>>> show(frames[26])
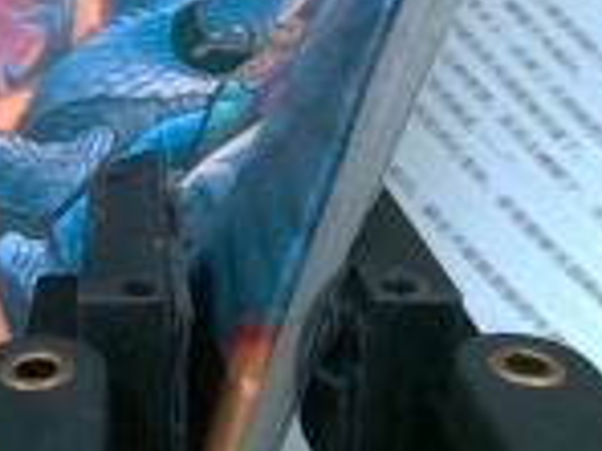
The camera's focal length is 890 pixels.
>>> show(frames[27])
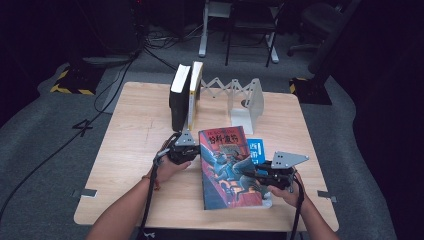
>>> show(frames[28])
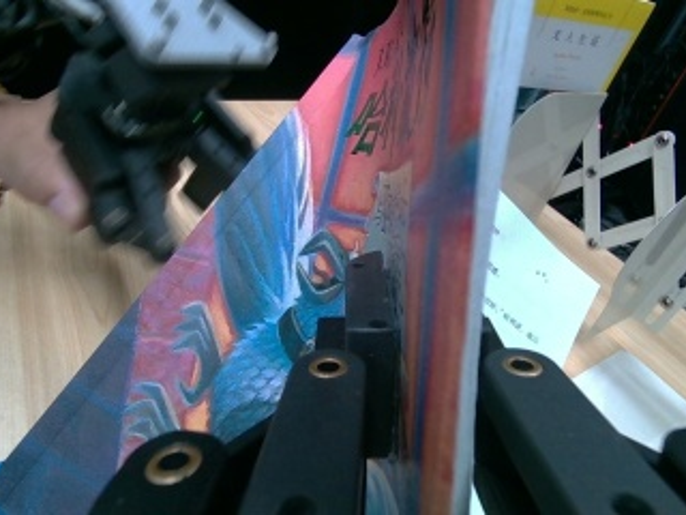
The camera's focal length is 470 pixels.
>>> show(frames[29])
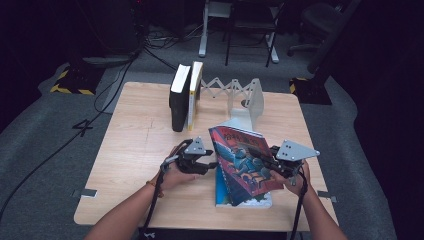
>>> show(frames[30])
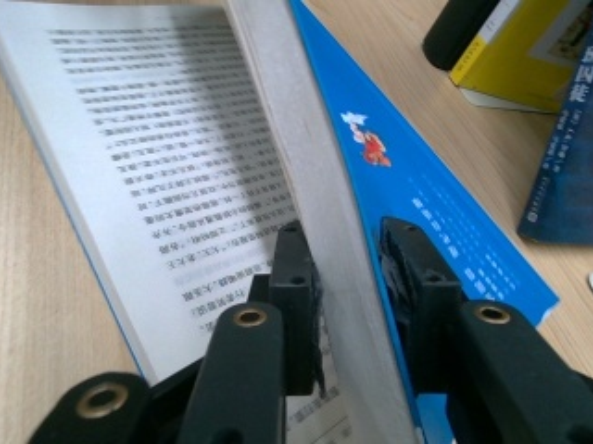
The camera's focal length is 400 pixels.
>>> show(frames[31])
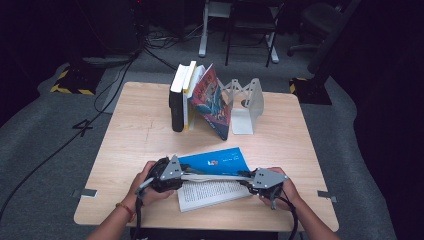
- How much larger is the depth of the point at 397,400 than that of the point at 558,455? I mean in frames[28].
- Roughly 28 mm.
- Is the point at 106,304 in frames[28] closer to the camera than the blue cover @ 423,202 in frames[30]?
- No.
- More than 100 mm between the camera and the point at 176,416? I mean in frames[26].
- No.
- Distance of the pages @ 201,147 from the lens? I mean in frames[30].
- Roughly 202 mm.
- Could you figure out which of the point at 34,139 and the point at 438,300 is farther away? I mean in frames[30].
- The point at 34,139.
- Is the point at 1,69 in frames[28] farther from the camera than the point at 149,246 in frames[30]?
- Yes.
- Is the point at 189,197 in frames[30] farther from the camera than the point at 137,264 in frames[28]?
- No.
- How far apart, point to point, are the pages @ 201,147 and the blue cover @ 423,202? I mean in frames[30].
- Roughly 111 mm.
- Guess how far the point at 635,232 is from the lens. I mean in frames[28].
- Roughly 354 mm.
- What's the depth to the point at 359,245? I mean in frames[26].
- Roughly 84 mm.
